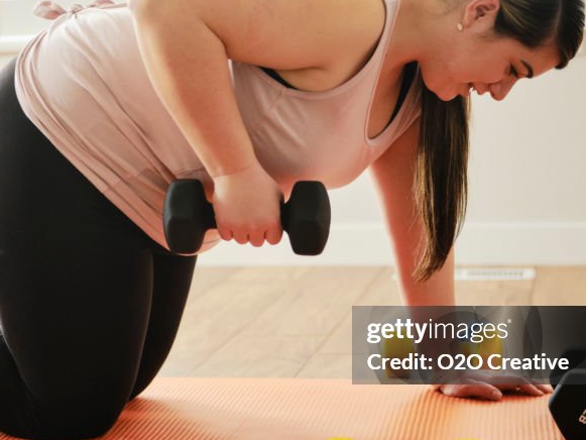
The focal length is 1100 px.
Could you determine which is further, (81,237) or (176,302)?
(176,302)

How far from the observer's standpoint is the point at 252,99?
136cm

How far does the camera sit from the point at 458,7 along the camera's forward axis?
4.39 feet

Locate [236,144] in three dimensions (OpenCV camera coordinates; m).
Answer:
(-0.07, -0.09, 1.28)

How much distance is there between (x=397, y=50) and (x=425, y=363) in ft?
1.79

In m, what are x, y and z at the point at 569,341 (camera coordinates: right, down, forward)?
(0.40, 0.17, 1.60)

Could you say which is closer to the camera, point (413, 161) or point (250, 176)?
point (250, 176)

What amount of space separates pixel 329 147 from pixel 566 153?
74.9 inches

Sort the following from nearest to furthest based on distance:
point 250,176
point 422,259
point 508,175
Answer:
point 250,176
point 422,259
point 508,175

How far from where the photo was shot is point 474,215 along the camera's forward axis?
3.21m

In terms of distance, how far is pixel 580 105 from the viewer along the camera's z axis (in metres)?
3.13

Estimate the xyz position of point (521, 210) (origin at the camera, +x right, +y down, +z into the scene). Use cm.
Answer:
(65, -3, 319)

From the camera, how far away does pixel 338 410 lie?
5.20 ft

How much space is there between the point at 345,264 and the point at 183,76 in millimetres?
2019

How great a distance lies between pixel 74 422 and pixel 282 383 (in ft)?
1.38

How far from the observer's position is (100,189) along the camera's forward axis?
1404 mm

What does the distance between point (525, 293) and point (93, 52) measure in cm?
154

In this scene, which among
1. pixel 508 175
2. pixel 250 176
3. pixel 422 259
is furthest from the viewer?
pixel 508 175

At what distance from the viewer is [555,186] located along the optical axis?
3.17 metres

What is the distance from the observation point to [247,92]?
136 centimetres

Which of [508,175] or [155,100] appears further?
[508,175]

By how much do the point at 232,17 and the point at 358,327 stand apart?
1136 millimetres

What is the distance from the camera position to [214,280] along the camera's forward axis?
2997 mm
